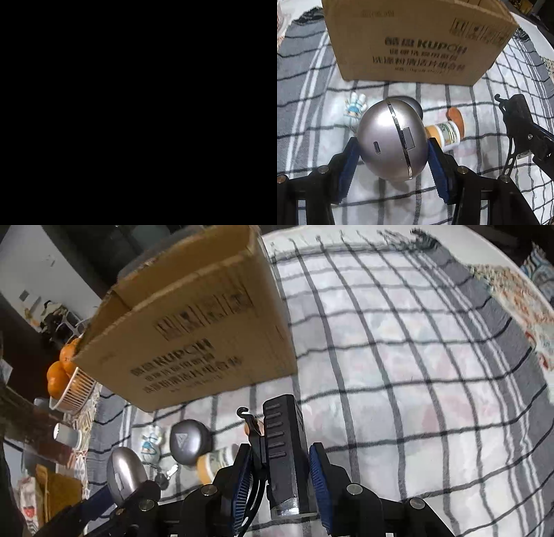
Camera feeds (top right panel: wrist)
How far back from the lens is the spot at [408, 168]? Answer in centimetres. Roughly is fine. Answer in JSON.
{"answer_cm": 10}
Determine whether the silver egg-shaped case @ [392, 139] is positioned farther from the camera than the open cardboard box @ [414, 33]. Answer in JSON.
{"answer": false}
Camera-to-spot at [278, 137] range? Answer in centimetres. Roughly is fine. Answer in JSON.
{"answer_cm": 16}
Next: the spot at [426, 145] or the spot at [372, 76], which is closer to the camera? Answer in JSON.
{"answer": "spot at [426, 145]"}
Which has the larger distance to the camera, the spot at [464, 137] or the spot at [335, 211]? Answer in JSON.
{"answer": "spot at [464, 137]"}
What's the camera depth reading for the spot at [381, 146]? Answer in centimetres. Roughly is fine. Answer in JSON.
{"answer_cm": 10}
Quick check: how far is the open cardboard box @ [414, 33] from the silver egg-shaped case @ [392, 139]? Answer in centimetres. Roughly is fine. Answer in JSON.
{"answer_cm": 11}
